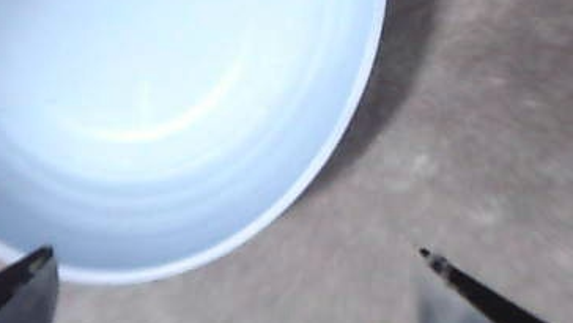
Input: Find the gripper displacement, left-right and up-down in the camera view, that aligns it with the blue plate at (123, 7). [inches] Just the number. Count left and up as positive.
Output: (1.7, 0.9)
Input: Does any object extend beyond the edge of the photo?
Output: Yes, it does.
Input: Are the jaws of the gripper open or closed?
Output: The jaws of the gripper are open.
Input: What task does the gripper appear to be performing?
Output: Possibly approaching a dish to grasp it.
